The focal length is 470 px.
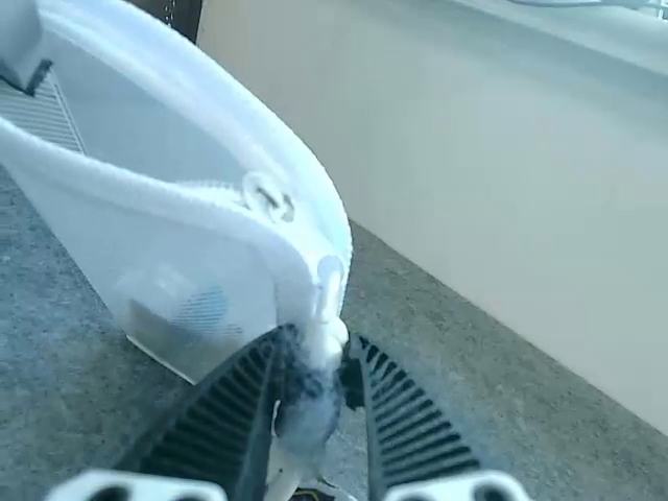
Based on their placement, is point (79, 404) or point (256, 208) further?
point (79, 404)

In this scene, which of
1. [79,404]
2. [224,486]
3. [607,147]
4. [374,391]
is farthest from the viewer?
[607,147]

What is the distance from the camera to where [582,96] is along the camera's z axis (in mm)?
373

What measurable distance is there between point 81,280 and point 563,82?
1.279ft

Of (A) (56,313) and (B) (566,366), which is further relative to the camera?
(B) (566,366)

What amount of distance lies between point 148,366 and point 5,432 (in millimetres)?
75

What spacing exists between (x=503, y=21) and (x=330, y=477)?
37.1 cm

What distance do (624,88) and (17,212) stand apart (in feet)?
1.529

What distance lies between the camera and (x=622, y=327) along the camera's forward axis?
398 millimetres

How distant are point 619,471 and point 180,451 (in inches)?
14.37

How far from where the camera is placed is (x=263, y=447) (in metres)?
0.096

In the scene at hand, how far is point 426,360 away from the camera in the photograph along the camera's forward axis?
374mm

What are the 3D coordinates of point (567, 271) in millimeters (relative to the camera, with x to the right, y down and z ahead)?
(194, 18, 416)

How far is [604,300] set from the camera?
0.402 meters

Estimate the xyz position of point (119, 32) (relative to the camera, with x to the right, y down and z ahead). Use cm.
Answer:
(-6.2, -6.0, 12.9)

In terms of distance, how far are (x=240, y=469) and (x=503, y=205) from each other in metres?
0.401

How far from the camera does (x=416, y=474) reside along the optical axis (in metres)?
0.082

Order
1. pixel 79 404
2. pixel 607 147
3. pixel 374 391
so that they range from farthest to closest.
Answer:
pixel 607 147
pixel 79 404
pixel 374 391

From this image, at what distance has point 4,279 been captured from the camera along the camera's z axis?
29.7 cm

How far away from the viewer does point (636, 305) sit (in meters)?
0.387

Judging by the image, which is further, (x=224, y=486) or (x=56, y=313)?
(x=56, y=313)

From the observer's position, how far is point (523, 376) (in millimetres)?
401

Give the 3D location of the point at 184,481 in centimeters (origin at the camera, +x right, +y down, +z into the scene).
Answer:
(-2.6, 3.7, 7.6)
